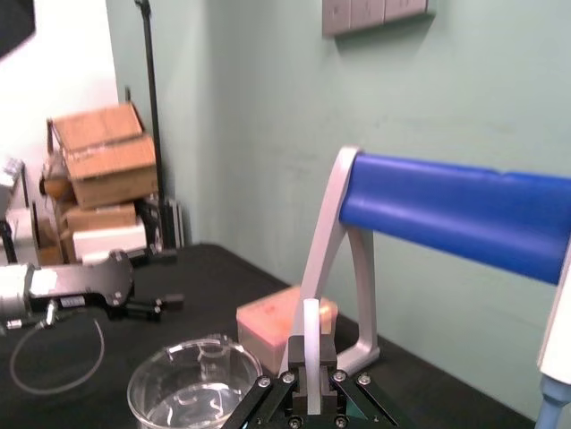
### Could you estimate how far pixel (332, 223) is from the camera (inches)? Just the number.
14

### Tell me the depth offset from pixel (394, 240) to pixel (15, 254). Give it in inches. Just the number.
9

### Guess how far pixel (457, 177) is from the lens. Give it in inches. Just the number.
11

### nearer the camera? pixel (46, 251) or pixel (438, 276)
pixel (438, 276)

